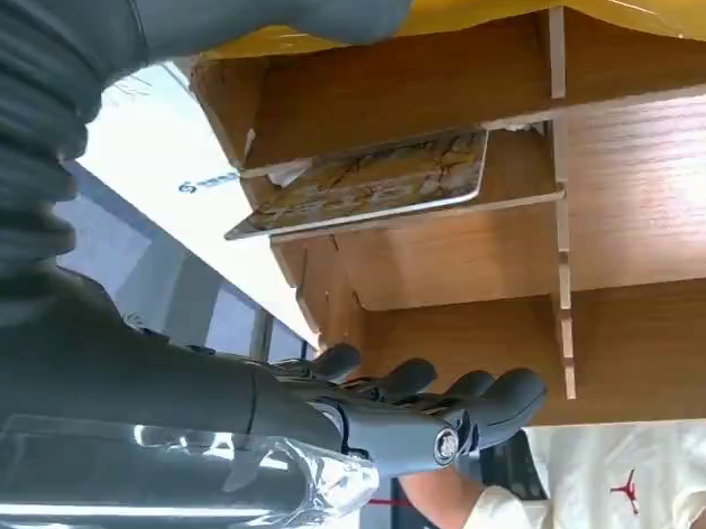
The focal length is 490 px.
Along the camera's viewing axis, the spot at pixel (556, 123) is 134 mm out.
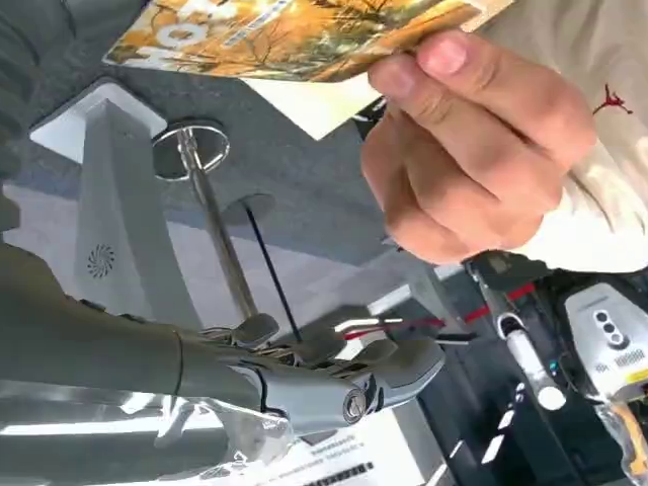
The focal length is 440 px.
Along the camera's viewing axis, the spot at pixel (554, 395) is 1607 mm out.
